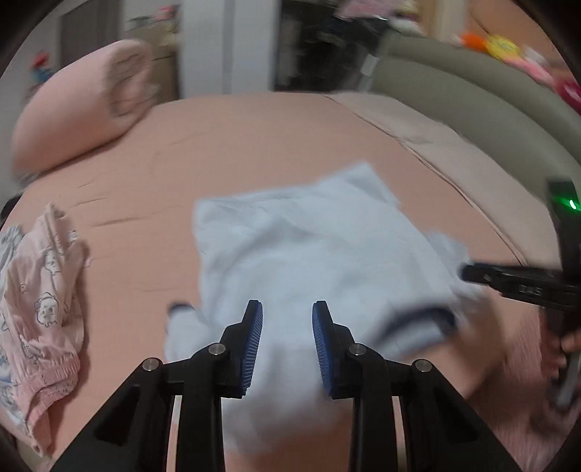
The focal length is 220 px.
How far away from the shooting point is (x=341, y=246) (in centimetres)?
25.9

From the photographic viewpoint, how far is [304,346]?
0.185 meters

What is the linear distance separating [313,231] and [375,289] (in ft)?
0.332

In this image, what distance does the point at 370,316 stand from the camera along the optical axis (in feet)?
0.670

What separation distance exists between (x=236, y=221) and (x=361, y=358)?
0.755ft

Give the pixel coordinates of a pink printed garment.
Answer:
[40, 316]

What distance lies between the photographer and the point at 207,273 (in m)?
0.227

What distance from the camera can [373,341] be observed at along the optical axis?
18.8 centimetres

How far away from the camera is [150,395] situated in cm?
4.9

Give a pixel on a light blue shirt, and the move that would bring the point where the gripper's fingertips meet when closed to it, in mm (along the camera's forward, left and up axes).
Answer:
[309, 261], offset (112, -25, 18)

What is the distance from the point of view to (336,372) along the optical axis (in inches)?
2.58

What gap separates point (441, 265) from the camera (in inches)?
9.83

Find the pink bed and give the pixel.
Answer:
[254, 145]

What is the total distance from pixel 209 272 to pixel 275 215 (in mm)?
108

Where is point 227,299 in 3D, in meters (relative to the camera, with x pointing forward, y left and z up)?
(0.208, 0.057, -0.052)

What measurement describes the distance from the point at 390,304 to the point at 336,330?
154mm

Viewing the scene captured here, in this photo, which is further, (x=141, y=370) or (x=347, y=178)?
(x=347, y=178)

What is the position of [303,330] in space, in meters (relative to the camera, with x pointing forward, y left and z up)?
(0.194, -0.016, -0.077)

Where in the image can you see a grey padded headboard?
(472, 102)

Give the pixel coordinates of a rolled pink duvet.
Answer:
(80, 116)

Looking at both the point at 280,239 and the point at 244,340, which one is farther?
the point at 280,239

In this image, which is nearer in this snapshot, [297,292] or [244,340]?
[244,340]
